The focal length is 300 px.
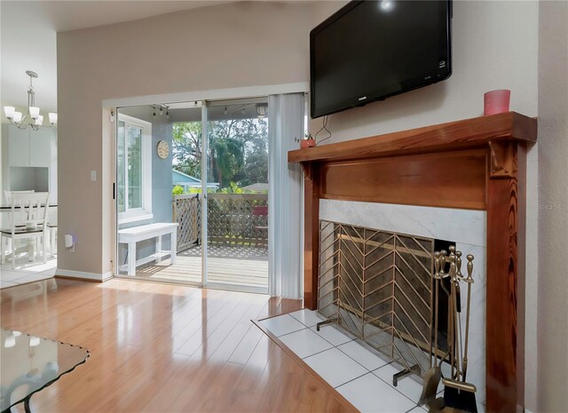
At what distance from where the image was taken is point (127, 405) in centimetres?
139

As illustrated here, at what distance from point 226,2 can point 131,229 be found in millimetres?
2675

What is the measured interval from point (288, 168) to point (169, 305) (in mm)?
1598

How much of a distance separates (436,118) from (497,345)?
112 cm

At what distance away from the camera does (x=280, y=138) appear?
279 centimetres

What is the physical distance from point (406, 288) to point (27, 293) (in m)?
3.38

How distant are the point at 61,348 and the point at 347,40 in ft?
7.60

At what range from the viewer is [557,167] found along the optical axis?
1172mm

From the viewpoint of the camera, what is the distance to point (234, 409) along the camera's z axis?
1385mm

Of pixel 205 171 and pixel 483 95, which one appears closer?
pixel 483 95

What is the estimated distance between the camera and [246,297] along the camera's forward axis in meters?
2.87

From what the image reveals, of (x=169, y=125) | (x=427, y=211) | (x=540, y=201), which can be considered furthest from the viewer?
(x=169, y=125)

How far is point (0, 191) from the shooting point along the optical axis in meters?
5.28

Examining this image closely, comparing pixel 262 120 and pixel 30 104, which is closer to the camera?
pixel 262 120

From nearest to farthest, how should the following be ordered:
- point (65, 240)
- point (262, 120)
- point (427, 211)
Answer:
1. point (427, 211)
2. point (262, 120)
3. point (65, 240)

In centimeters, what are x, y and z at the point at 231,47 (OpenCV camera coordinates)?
(-50, -151, 288)

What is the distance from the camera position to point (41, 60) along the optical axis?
405 centimetres

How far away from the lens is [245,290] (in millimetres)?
3016

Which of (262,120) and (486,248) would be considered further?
(262,120)

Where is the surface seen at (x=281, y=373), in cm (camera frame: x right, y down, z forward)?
(-1, 91, 166)

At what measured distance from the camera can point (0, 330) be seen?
5.09ft

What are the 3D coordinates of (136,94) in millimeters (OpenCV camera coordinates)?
(-1556, -1177, 3199)

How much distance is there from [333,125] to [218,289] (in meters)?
1.94
